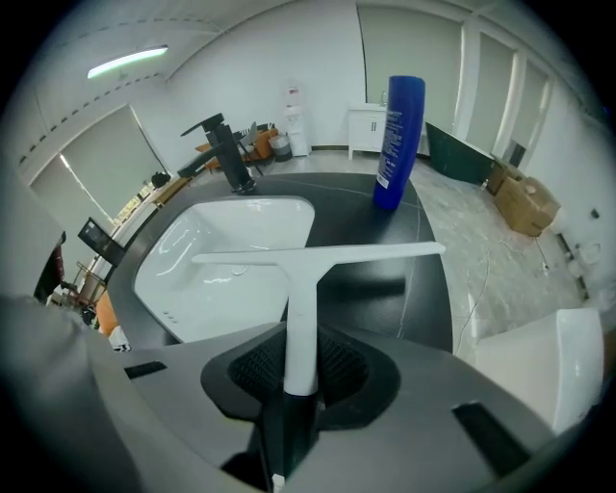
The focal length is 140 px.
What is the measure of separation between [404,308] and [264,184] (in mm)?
358

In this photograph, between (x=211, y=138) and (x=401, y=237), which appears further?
(x=211, y=138)

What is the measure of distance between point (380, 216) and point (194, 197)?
523 millimetres

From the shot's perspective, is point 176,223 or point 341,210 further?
point 176,223

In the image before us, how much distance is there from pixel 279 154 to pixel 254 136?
569 mm

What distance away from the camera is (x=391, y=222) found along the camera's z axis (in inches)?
7.86

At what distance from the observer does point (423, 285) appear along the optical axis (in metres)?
0.141

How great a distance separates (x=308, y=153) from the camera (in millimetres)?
2286

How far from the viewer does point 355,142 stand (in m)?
1.737

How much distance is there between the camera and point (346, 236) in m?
0.198

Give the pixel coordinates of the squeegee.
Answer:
(300, 288)

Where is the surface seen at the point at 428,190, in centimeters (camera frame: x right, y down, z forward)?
(144.2, -70.7, 133.9)

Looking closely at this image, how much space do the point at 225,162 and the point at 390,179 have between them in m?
0.328

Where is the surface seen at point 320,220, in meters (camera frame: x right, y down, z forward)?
(0.022, -0.046, 0.224)

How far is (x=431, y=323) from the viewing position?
0.117 metres

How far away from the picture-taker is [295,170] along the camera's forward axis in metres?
1.980

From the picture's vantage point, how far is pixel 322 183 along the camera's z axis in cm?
28.6

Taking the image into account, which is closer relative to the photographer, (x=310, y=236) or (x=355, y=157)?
(x=310, y=236)
